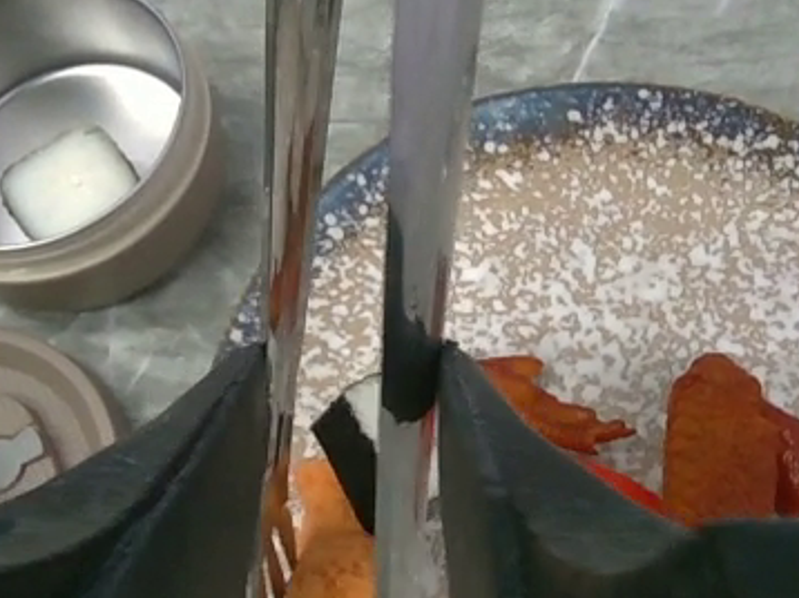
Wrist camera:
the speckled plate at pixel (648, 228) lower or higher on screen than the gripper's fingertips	higher
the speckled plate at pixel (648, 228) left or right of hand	right
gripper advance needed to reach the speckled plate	12.8 cm
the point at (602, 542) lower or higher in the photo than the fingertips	lower
